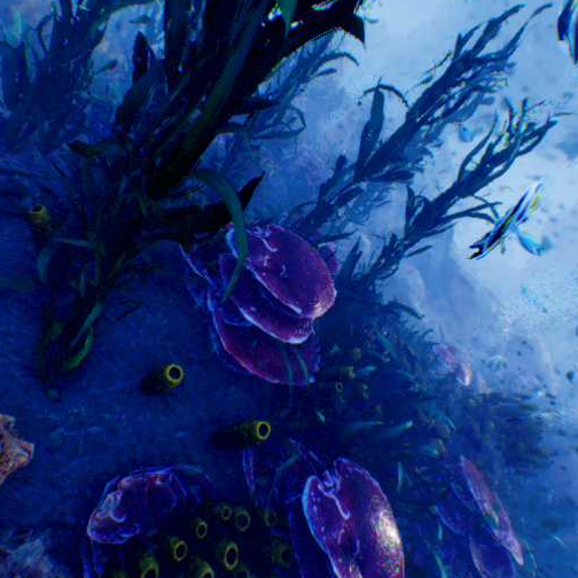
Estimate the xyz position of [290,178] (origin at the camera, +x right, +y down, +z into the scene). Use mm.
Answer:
(72, -3184, 10254)

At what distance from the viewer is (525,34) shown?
2172cm

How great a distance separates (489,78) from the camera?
6.91 meters

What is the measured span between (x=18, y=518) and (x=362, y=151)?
4350mm

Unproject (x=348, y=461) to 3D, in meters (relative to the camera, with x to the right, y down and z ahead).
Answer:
(0.52, 1.48, 3.29)

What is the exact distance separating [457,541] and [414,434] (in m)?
1.49

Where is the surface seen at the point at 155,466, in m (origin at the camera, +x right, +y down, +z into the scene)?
(-1.05, 1.39, 3.10)

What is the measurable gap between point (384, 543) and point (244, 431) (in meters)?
1.40

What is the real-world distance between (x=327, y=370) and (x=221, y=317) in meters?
1.19

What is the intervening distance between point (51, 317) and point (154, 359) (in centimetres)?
98

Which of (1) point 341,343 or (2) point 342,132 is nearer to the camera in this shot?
(1) point 341,343

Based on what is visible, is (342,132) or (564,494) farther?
(342,132)

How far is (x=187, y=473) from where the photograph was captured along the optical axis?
126 inches

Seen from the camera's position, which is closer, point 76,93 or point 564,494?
point 76,93

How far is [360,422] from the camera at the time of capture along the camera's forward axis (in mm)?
3695

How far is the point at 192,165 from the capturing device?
62.7 inches

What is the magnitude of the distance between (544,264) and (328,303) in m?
28.9

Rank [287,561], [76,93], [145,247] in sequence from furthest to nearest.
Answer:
[76,93], [287,561], [145,247]

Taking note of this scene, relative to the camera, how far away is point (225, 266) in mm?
3429

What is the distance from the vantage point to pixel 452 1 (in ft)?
87.7

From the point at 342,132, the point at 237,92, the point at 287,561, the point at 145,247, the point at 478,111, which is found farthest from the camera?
the point at 478,111

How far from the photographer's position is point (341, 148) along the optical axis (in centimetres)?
1578

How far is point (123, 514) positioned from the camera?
2663mm
